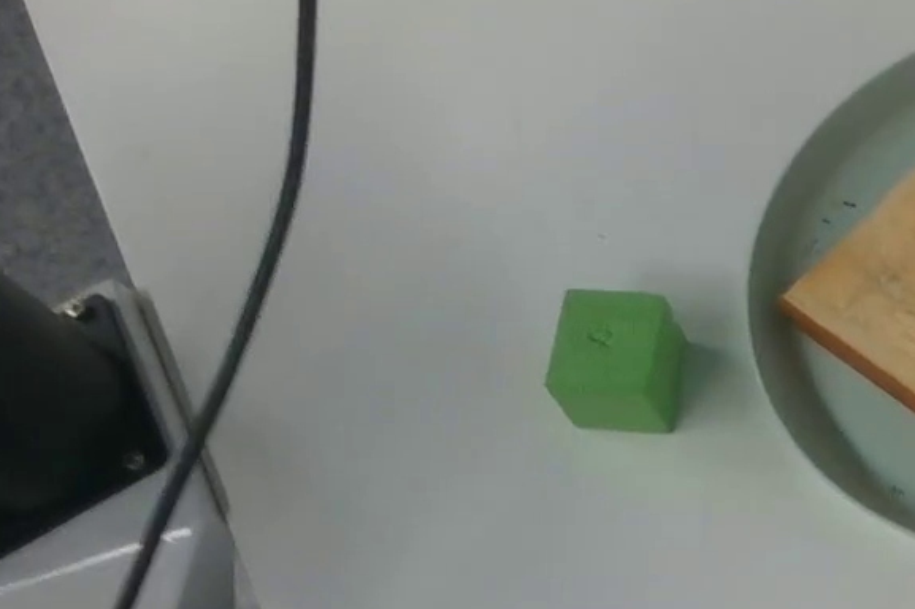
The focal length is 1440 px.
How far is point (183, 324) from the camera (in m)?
0.55
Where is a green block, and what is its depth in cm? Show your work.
Location: (616, 357)
Endpoints: (610, 431), (623, 290)
Size in pixels = sqrt((623 - 610)**2 + (431 - 290)**2) = 142 px
True size ~ 4.6 cm
Depth = focal length * true size / size in pixels = 1440 * 4.6 / 142 = 46.6 cm
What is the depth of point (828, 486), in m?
0.43
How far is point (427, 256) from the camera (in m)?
0.53
